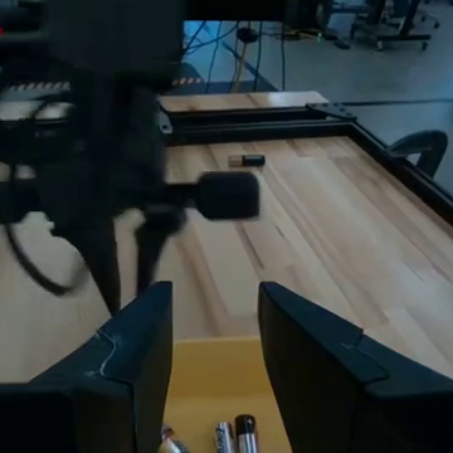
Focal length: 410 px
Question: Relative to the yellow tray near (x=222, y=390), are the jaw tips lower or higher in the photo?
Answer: Higher

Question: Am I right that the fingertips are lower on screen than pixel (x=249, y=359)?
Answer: No

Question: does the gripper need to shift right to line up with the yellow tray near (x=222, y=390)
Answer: Yes

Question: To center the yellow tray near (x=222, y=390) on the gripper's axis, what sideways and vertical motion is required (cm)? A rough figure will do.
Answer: 2 centimeters right, 15 centimeters down

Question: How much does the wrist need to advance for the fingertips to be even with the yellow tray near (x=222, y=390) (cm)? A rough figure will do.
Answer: About 13 centimeters

